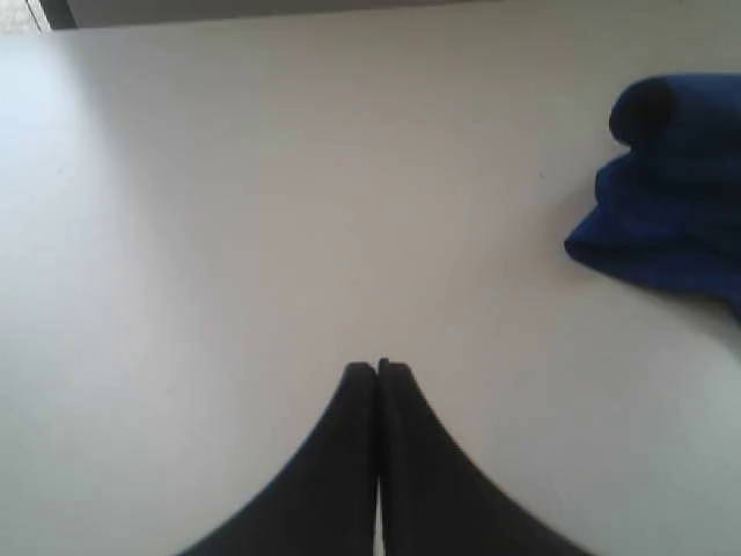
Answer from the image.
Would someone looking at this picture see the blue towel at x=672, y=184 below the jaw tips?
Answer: No
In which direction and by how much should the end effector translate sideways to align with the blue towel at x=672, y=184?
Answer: Right by 17.1 centimeters
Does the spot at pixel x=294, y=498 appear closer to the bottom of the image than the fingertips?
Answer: Yes
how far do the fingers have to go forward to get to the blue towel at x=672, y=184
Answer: 21.8 centimeters
